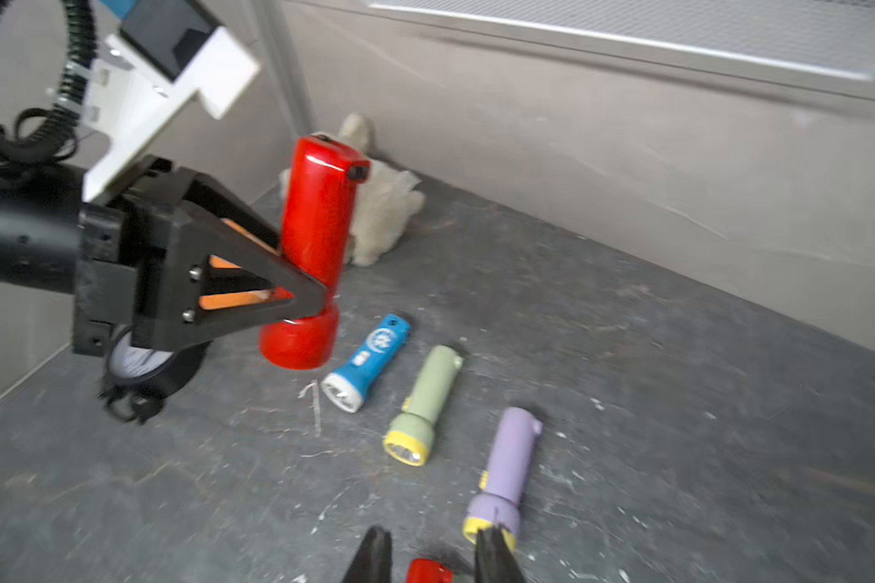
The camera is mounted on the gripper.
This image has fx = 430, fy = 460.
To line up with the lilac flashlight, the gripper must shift right.
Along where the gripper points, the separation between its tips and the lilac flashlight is 7.8 inches.
